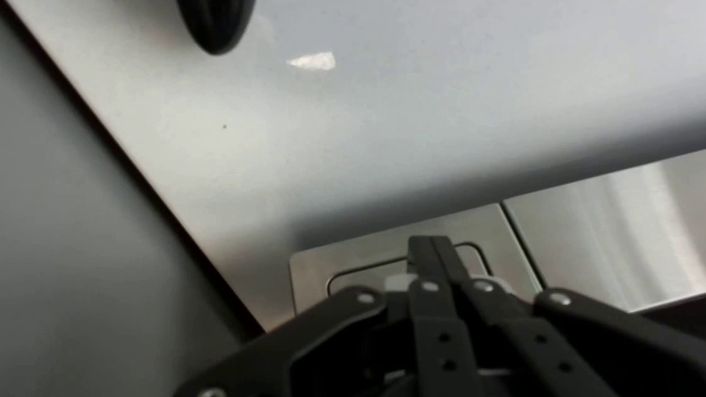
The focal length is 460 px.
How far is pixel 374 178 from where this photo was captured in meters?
0.21

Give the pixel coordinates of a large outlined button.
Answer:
[367, 279]

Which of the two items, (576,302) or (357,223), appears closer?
(576,302)

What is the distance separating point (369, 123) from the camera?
18.5cm

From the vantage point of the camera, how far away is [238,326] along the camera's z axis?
29.4 centimetres

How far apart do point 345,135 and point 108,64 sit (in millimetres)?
87

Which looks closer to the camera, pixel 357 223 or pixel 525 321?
pixel 525 321

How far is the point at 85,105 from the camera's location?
0.16m

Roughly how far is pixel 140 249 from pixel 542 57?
0.615 ft

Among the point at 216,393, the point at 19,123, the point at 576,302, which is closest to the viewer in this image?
the point at 216,393

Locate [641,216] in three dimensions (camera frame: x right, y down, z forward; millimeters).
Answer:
(116, 7, 189)

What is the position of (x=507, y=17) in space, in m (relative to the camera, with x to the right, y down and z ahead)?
(0.052, -0.062, 0.161)

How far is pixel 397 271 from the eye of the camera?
0.627 ft

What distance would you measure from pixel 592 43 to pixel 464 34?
0.05m

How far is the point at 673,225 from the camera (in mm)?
183

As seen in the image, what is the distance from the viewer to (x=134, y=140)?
0.17 metres

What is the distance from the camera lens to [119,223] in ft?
0.64

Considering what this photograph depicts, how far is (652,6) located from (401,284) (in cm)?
13.7
